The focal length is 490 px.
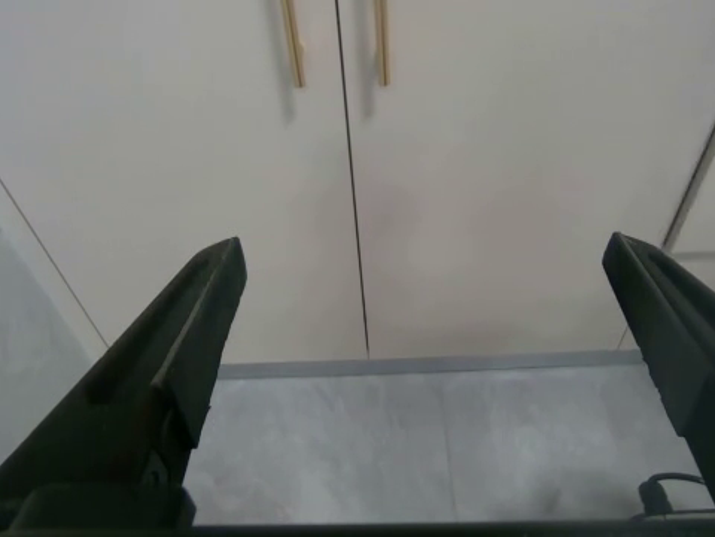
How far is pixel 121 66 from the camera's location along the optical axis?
486 millimetres

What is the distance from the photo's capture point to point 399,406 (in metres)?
0.83

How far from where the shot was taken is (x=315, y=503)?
72.8 centimetres

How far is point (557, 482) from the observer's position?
0.72 m

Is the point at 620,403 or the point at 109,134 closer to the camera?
the point at 109,134

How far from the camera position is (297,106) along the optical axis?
19.94 inches

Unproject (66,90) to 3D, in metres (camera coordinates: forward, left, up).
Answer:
(0.503, 0.290, 0.178)

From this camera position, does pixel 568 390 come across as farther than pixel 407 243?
Yes

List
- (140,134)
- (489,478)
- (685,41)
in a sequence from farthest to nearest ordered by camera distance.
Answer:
(489,478)
(140,134)
(685,41)

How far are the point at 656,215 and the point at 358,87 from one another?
404 mm

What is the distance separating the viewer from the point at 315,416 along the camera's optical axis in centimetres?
82.8

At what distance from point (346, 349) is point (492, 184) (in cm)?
35.2

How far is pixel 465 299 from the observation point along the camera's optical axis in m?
0.69

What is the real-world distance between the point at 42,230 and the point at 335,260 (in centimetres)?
36.4

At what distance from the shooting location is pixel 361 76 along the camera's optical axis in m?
0.48

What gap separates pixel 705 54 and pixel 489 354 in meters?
0.49

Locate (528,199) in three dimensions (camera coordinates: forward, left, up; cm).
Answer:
(57.4, -20.5, 8.4)

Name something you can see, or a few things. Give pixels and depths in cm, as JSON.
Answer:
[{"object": "cabinet doors", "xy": [513, 164], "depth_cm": 54.4}]
